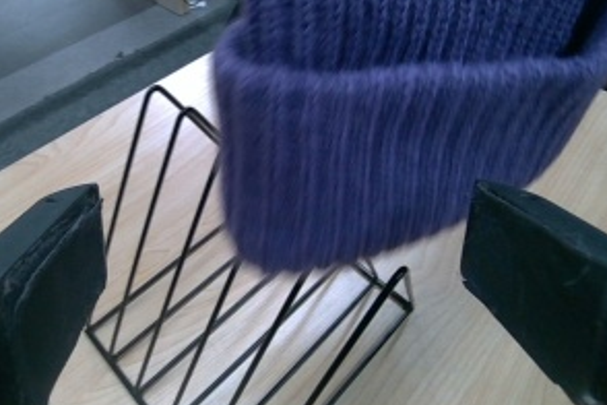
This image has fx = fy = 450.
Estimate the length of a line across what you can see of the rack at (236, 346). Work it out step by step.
Real size ≈ 23.3 cm
Opposite edges: (111, 219), (342, 393)
Size in pixels = √((342 − 111)² + (393 − 219)²) = 289 px
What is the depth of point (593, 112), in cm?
48.8
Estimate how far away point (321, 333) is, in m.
0.33
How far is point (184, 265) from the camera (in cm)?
36.8
